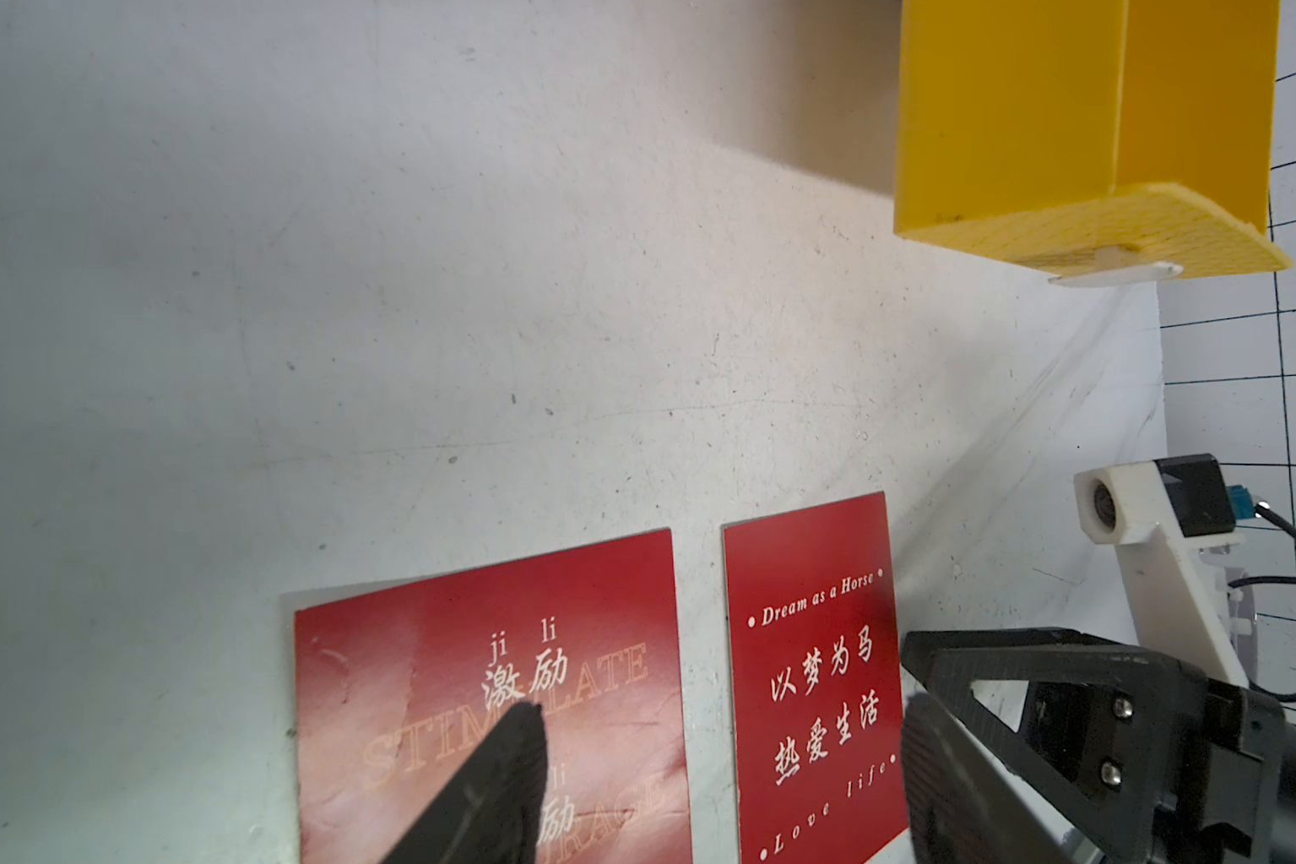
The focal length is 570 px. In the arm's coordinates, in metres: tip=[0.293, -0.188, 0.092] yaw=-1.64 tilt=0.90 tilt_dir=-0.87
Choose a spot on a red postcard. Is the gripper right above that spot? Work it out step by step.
Red postcard: at (415, 660)
Spot straight below the gripper: (520, 623)
Offset right in the image ≈ -0.025 m
Offset up in the image ≈ -0.003 m
Image right, in the arm's axes = (cos(yaw), sin(yaw)) = (cos(-1.64), sin(-1.64)) = (-0.069, -0.998)
Image up, in the arm's axes = (-sin(yaw), cos(yaw)) = (0.998, -0.069)
Move = offset right × image right + offset up × image up = -0.025 × (-0.069, -0.998) + (-0.003) × (0.998, -0.069) = (-0.001, 0.025) m
New position = tip + move = (0.293, -0.188) + (-0.001, 0.025) = (0.292, -0.163) m
Distance to move = √((-0.001)² + 0.025²) = 0.025 m
Lined up (within 0.02 m)? 0.025 ≥ 0.02, so no
